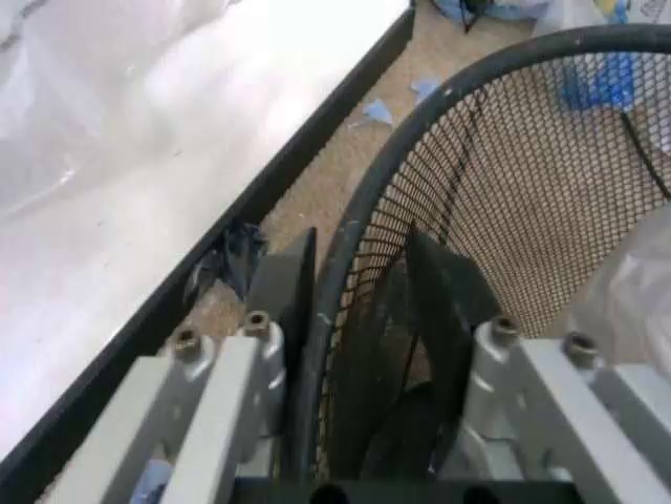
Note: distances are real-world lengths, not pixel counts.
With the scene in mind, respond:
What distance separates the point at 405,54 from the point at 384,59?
0.064 metres

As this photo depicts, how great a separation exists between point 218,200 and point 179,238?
0.056 m

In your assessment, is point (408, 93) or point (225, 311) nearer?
point (225, 311)

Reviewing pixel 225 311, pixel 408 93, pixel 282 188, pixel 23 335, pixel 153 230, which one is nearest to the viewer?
pixel 23 335

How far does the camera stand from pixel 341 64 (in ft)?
1.662

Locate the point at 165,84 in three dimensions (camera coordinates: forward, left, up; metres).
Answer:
(0.284, 0.143, 0.106)

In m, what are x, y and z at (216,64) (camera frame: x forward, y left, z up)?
(0.320, 0.112, 0.134)

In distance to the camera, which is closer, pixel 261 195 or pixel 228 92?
pixel 228 92

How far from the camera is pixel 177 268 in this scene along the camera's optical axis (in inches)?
14.05

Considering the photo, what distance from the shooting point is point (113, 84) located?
0.811 ft

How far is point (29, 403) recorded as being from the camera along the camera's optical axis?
0.909ft

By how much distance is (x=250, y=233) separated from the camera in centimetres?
39.9

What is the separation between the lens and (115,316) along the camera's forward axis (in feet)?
1.055

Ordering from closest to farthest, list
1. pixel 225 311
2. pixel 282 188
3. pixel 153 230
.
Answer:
pixel 153 230
pixel 225 311
pixel 282 188

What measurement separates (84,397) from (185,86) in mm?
234

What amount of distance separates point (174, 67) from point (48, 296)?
6.63 inches

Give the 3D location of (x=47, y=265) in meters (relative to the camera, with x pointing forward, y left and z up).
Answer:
(0.252, 0.216, -0.006)

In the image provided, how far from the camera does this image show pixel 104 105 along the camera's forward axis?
0.246m

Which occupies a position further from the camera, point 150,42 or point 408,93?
point 408,93

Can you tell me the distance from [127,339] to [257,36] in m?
0.265

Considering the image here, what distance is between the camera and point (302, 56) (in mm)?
428

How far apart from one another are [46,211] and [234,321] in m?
0.180

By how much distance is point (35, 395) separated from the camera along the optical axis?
0.279 metres
